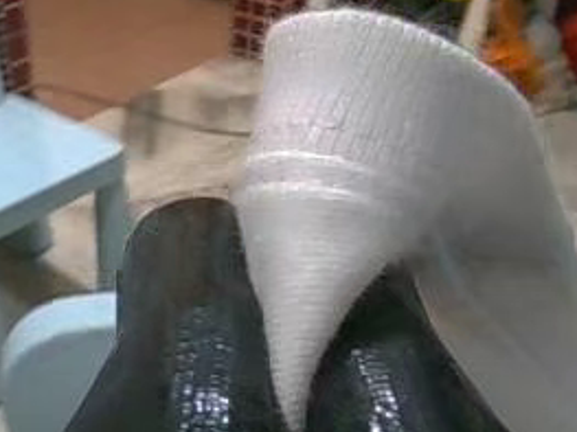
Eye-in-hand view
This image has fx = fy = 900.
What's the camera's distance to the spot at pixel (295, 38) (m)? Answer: From the lens, the spot at pixel (295, 38) is about 0.083 metres away.
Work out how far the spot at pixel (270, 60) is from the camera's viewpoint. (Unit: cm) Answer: The camera is separated from the spot at pixel (270, 60) by 8.5 centimetres.
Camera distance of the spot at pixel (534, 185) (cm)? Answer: The range from the camera to the spot at pixel (534, 185) is 9.8 centimetres.
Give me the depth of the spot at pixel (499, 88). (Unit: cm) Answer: From where the picture was taken, the spot at pixel (499, 88) is about 9.0 centimetres away.
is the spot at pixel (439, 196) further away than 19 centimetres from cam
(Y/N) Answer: N
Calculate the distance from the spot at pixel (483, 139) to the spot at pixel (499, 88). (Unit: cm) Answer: The 3D distance between the spot at pixel (483, 139) and the spot at pixel (499, 88) comes to 0.5 centimetres.
